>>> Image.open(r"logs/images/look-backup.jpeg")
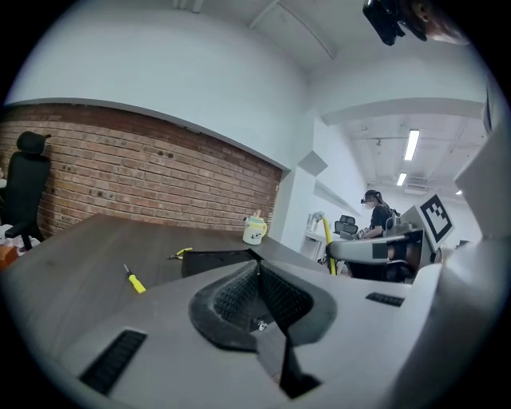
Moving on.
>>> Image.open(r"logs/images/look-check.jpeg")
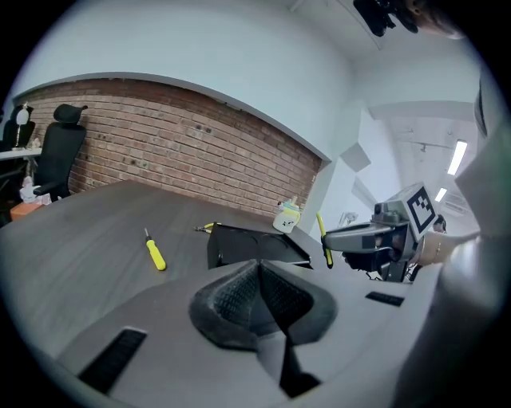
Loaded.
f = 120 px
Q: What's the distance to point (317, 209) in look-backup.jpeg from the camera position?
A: 72.6 inches
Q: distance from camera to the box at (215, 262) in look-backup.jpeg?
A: 12.4 inches
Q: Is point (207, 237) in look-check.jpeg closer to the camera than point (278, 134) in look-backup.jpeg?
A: Yep
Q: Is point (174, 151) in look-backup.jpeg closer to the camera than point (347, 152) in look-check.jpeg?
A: Yep
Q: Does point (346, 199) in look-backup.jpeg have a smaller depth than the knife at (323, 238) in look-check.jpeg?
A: Nope
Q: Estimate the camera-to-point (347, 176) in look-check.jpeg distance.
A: 40.5 inches
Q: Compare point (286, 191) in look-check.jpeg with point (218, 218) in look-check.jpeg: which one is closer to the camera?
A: Point (218, 218) in look-check.jpeg
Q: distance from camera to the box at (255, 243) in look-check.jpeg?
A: 11.6 inches
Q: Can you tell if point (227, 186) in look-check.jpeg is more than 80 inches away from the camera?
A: Nope
